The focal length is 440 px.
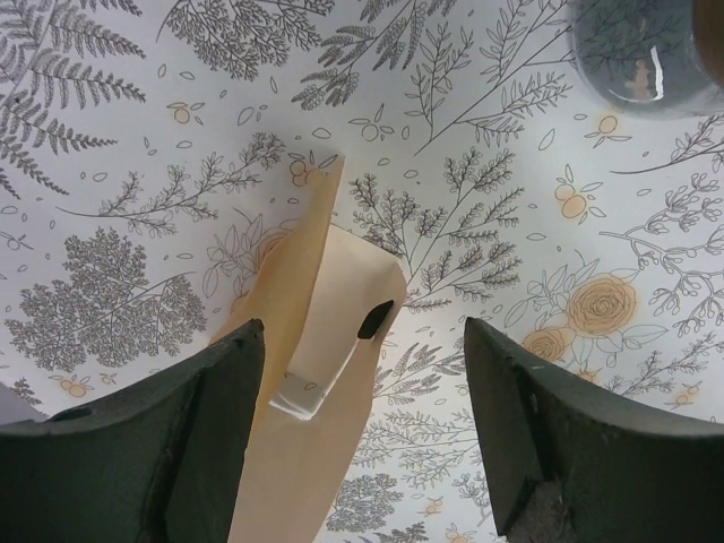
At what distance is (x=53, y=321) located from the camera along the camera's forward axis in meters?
0.273

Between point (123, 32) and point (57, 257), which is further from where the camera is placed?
point (57, 257)

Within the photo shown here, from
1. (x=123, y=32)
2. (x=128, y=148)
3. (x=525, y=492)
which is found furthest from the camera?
(x=128, y=148)

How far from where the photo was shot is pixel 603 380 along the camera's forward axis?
0.908 feet

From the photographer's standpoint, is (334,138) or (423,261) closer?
(334,138)

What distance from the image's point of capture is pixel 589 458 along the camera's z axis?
0.217 ft

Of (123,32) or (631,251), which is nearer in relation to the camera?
(123,32)

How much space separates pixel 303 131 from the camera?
221 mm

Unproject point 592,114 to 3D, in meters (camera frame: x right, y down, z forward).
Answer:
(0.108, -0.077, 0.213)

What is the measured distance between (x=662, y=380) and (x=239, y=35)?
1.019 feet

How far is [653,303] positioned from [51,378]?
38.1cm

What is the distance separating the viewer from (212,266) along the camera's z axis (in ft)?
0.833

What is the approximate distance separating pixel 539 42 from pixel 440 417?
0.735ft

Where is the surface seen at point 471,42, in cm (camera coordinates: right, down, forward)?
(4.7, -10.6, 20.2)

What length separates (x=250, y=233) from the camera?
0.245 meters

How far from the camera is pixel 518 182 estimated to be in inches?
8.98

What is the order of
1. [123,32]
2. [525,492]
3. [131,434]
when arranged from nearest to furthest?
[131,434], [525,492], [123,32]

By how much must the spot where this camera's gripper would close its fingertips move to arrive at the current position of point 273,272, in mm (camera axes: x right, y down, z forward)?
(-50, -20, 93)

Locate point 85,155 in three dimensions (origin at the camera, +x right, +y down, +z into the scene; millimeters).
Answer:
(-148, -61, 230)

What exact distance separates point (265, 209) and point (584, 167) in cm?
16.7

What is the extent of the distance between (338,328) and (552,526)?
19.2 cm

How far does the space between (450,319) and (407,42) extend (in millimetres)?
150

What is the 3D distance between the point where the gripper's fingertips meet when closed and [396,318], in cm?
11.7

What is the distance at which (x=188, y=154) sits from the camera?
0.748 feet

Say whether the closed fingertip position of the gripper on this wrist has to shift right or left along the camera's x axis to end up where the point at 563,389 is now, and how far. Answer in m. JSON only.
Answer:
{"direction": "right", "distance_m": 0.040}

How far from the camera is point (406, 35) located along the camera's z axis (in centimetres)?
20.2

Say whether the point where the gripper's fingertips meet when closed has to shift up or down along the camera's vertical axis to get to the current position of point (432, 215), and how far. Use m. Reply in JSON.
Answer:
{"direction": "up", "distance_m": 0.050}
